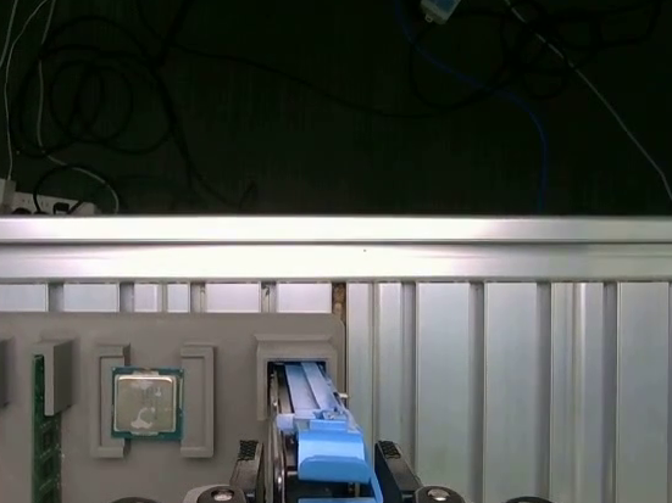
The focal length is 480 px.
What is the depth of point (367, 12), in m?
1.108
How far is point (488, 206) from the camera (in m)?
1.129
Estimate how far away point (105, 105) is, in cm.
110.2
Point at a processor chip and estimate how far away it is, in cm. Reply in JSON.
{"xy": [146, 395], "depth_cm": 25.1}
